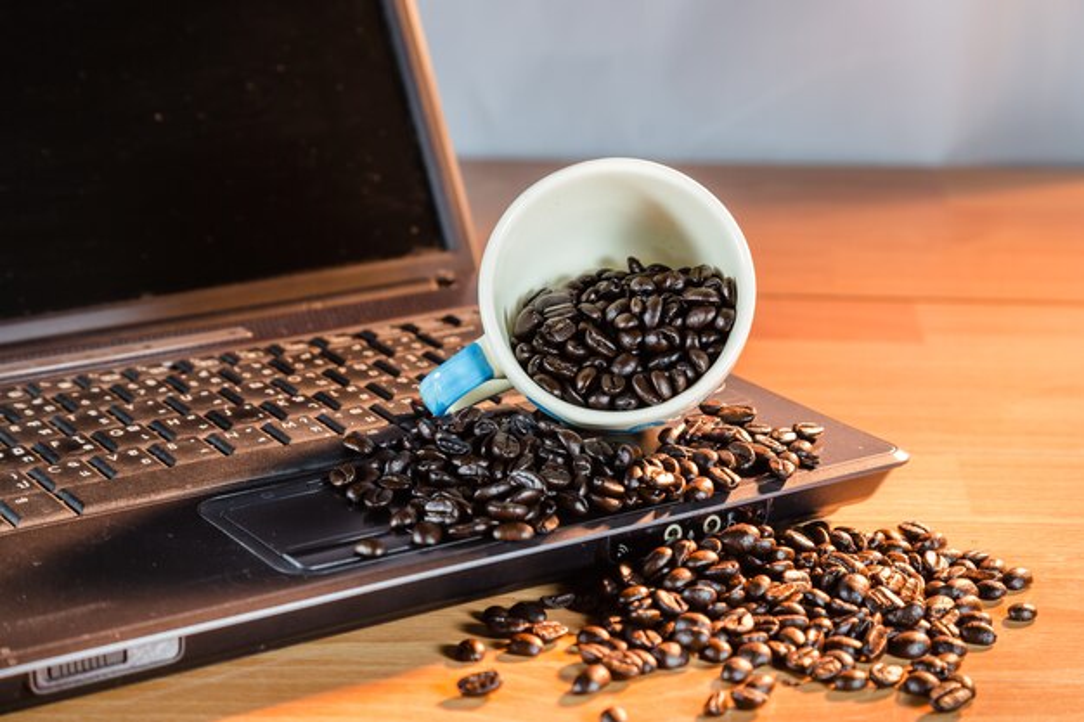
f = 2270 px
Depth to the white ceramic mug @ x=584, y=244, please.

640 mm

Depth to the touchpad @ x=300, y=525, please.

559 mm

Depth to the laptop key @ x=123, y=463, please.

592 mm

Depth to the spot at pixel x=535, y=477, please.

567 mm

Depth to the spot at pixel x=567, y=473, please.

573 mm

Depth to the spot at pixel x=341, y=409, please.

635 mm

